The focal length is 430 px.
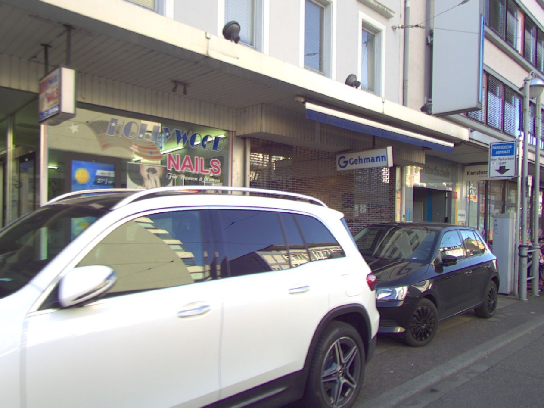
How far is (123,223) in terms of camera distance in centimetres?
220

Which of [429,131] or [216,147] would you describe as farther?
[429,131]

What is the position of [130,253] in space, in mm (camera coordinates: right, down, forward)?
(-1210, 402, 3525)

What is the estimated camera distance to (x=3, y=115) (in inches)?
274

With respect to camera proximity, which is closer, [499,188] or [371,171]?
[371,171]

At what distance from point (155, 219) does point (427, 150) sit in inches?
497

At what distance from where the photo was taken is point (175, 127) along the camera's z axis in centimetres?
792

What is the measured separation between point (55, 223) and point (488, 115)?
1840cm

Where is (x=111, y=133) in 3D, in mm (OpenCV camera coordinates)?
(-2440, -1037, 6285)

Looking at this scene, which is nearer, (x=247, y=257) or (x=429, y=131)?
(x=247, y=257)

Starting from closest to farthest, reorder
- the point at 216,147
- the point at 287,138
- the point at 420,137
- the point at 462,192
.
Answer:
the point at 216,147 → the point at 287,138 → the point at 420,137 → the point at 462,192

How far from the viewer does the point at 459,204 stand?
15705 millimetres

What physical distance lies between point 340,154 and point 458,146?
481 centimetres

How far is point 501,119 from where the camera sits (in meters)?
18.7

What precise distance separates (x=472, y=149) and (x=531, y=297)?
18.8 feet

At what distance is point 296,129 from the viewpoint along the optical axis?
328 inches

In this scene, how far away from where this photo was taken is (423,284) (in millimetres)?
5374

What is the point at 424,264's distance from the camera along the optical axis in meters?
5.63

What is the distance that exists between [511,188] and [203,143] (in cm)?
1552

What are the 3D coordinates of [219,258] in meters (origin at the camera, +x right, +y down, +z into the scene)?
(-0.47, 0.46, 3.70)

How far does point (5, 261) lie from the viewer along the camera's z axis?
6.85 feet

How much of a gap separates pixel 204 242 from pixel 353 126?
6047mm

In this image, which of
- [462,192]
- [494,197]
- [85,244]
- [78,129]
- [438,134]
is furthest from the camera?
[494,197]
